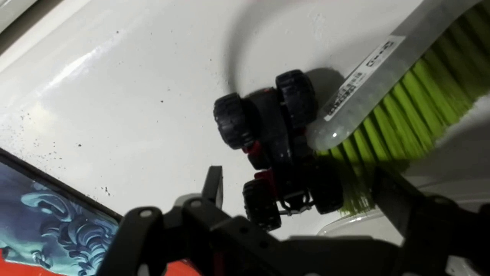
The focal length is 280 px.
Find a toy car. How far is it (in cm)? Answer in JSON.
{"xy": [262, 120], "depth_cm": 15.6}
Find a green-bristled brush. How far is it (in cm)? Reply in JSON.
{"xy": [445, 81], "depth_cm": 15.0}
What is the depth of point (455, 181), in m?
0.215
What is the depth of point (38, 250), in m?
0.209
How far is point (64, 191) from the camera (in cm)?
20.1
